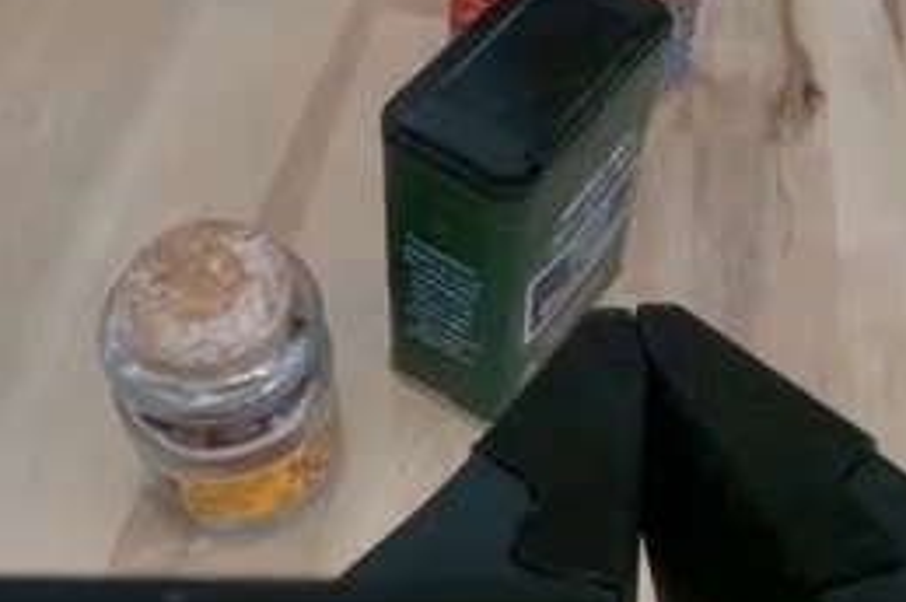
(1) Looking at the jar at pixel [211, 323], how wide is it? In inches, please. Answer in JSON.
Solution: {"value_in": 1.5}
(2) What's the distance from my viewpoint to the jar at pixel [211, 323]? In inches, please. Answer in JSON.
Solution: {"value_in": 7.6}
